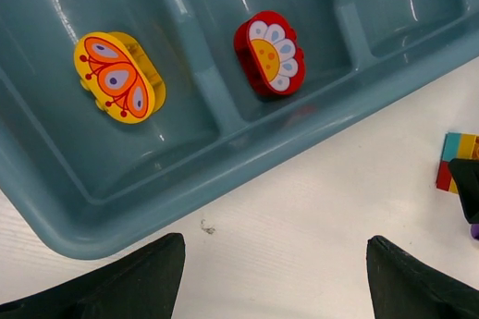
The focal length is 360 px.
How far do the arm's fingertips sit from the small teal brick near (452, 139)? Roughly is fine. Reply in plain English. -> My estimate: 0.31 meters.
